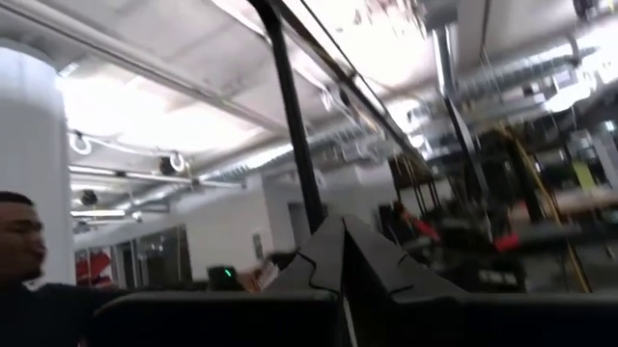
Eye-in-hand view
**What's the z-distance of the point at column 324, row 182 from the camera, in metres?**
4.93 metres

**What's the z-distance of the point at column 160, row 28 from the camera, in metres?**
2.39 metres

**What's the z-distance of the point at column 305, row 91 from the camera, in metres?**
3.65 metres

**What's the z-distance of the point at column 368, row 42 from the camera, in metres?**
2.91 metres

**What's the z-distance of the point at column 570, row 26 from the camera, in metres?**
3.33 metres

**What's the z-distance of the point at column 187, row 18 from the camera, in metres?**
2.39 metres

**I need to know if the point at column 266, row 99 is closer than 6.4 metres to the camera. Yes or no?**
yes

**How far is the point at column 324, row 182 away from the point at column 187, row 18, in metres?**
3.09 metres

